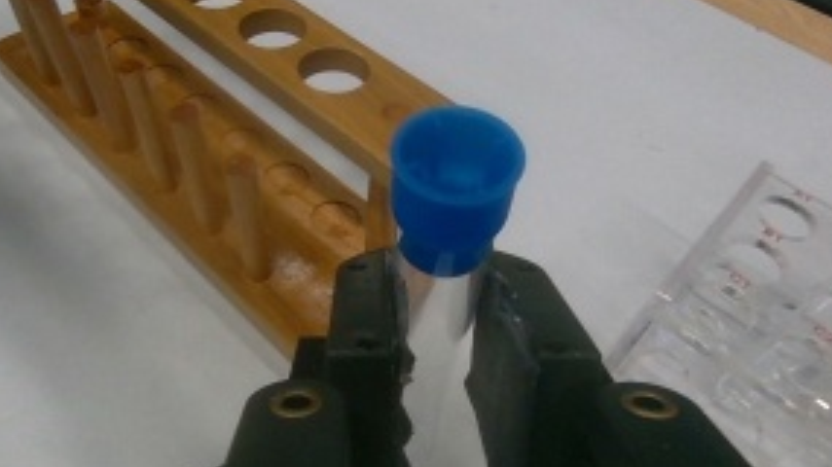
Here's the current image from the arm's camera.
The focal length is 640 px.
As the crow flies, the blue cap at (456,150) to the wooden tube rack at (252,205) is 140 mm.
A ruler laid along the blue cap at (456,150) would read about 21 mm.
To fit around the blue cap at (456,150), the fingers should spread 13 mm.
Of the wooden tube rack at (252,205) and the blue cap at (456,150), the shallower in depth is the blue cap.
